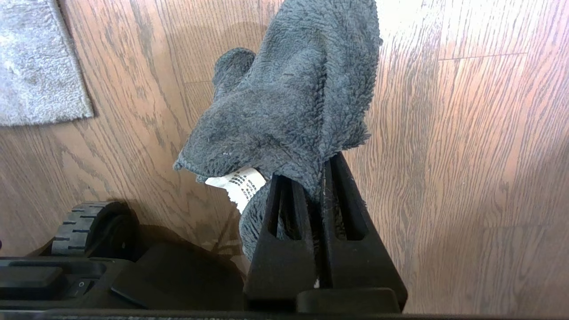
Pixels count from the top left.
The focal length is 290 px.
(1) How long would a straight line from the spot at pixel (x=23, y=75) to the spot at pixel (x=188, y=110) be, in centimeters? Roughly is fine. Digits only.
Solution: 23
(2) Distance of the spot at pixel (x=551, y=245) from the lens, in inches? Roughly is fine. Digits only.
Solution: 20
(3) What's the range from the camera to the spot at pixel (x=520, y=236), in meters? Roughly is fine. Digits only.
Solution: 0.49
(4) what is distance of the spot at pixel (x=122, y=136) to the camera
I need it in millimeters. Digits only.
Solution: 451
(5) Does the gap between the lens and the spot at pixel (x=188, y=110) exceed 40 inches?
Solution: No
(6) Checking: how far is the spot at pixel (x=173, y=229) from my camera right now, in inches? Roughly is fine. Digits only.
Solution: 20
